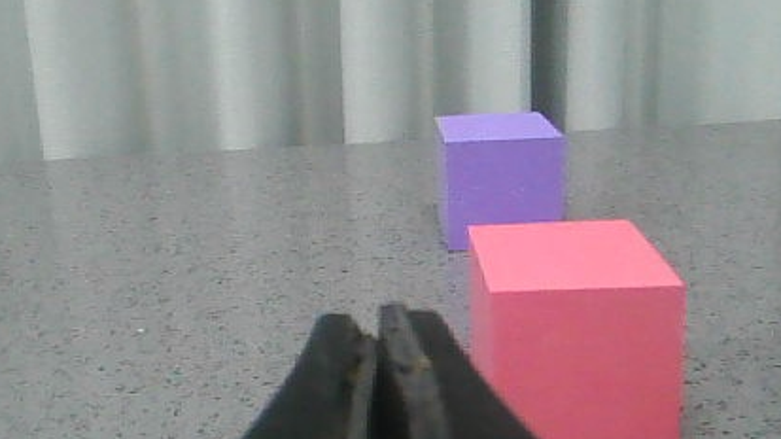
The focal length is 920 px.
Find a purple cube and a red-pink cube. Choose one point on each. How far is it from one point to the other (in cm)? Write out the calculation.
Purple cube: pixel (500, 158), depth ≈ 47.5 cm
Red-pink cube: pixel (575, 303), depth ≈ 28.7 cm
Offset in the image plane ≈ 4.6 cm
Depth offset = 47.5 − 28.7 = 18.8 cm
Total distance = √(offset in the image plane² + depth offset²) = √(4.6² + 18.8²) = 19.4 cm
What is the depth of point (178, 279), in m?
0.470
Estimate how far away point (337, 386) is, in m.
0.097
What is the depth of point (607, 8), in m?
0.713
